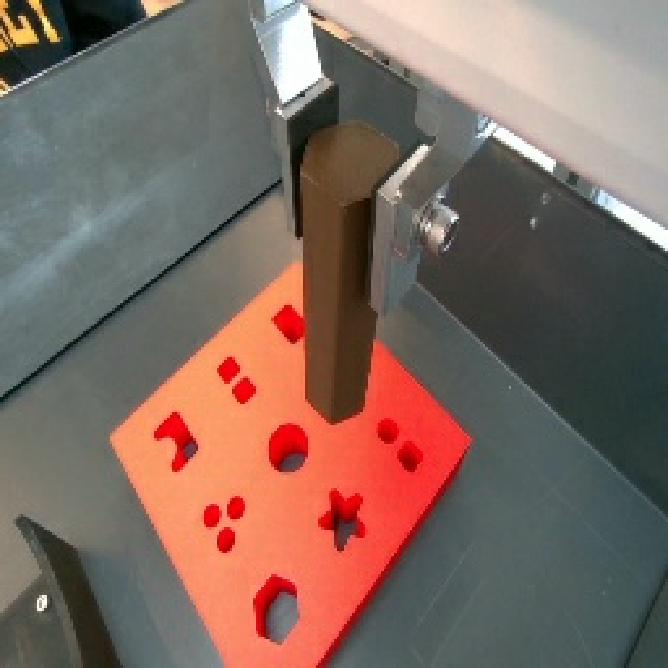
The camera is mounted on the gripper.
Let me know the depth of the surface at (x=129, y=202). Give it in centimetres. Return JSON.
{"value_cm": 48.9}
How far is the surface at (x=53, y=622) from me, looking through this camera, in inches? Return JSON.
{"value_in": 13.3}
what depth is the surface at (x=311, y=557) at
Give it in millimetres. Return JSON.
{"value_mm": 311}
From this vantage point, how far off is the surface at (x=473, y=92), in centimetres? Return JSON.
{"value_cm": 7.2}
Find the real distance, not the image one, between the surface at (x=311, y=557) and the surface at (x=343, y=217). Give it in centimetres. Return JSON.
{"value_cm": 24.5}
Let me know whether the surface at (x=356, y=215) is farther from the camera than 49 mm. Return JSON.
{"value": true}
